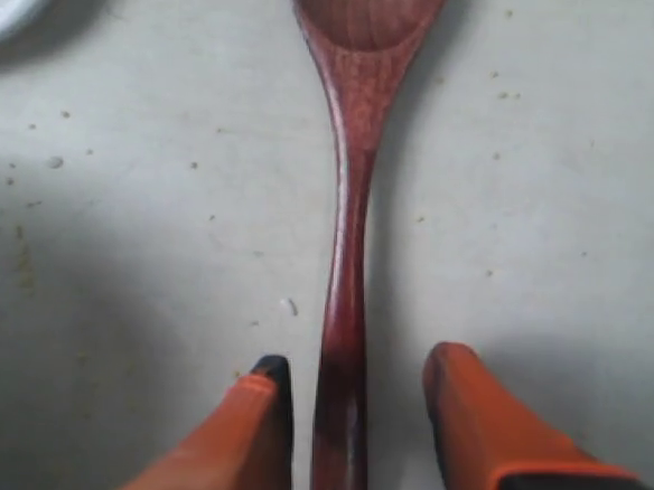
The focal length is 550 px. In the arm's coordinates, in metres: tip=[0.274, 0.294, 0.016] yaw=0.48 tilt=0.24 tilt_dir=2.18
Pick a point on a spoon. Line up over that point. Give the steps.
Spoon: pixel (364, 41)
Spot straight below the gripper: (364, 373)
Error right in the image: about -0.002 m
Error up in the image: about 0.080 m
Image right, in the arm's axes = (cos(yaw), sin(yaw)) = (cos(0.48), sin(0.48)) = (0.887, 0.462)
Image up, in the arm's axes = (-sin(yaw), cos(yaw)) = (-0.462, 0.887)
Move = error right * image right + error up * image up = -0.002 * (0.887, 0.462) + 0.080 * (-0.462, 0.887) = (-0.039, 0.070) m
Goal = tip + move = (0.274, 0.294) + (-0.039, 0.070) = (0.235, 0.364) m
Length of the move = sqrt((-0.039)^2 + 0.070^2) = 0.080 m
Lined up already (within 0.02 m)? 0.080 >= 0.02, so no
